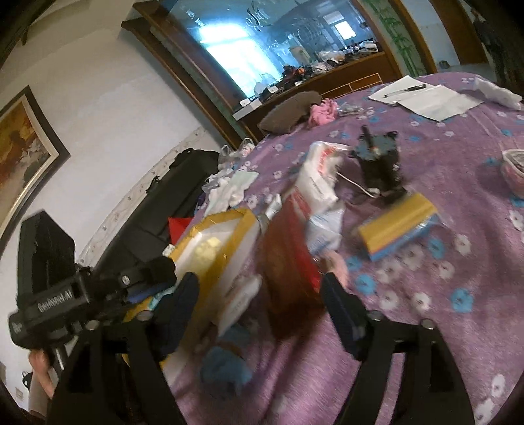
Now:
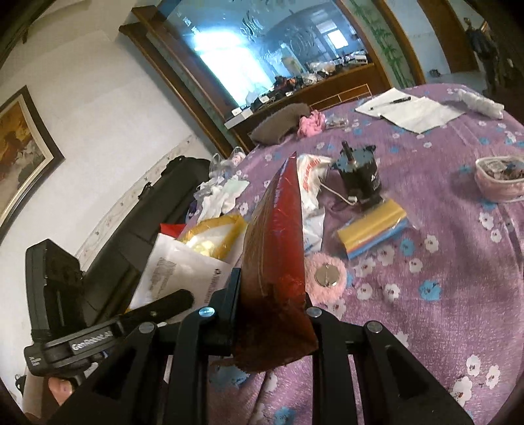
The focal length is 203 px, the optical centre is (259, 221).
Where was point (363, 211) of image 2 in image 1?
[386, 205]
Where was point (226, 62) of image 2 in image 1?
[233, 54]
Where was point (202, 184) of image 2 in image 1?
[211, 176]
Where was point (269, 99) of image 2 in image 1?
[277, 89]
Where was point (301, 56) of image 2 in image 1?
[309, 46]
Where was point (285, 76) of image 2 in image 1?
[293, 65]
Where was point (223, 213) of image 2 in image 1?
[230, 207]
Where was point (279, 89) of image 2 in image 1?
[288, 79]
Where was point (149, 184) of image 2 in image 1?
[157, 177]
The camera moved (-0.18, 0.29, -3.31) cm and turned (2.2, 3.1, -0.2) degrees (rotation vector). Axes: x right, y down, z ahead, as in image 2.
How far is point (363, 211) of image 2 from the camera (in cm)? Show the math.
Same point in image 1: (386, 205)
Lens distortion: too large to triangulate
Depth ~ 23.8 cm
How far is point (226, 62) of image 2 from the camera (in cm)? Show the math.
Same point in image 1: (233, 54)
Lens distortion: too large to triangulate
Depth ~ 134.3 cm
